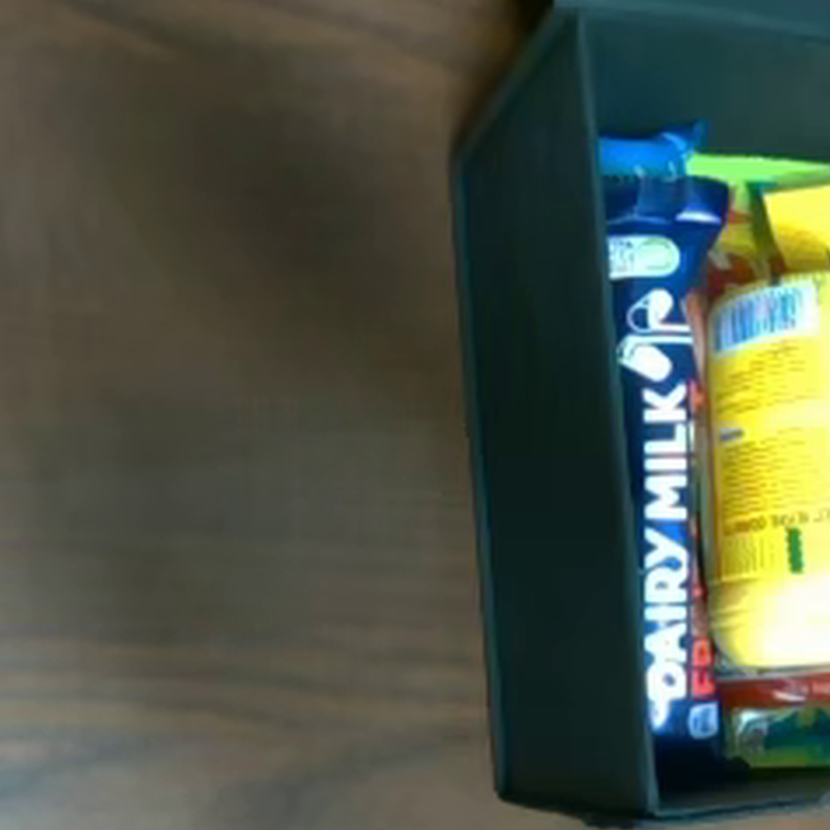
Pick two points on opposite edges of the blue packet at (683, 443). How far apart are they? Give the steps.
True size ≈ 15.9 cm
Edges: (660, 135), (707, 757)
Size in pixels = √((707 - 660)² + (757 - 135)²) = 624 px
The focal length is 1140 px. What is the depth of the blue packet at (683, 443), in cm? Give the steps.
Depth = focal length × true size / size in pixels = 1140 × 15.9 / 624 = 29.0 cm
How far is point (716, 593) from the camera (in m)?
0.274
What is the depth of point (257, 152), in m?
0.307
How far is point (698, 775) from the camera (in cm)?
27.3
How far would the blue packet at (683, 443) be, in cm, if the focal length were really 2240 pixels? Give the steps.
Depth = focal length × true size / size in pixels = 2240 × 15.9 / 624 = 57.1 cm
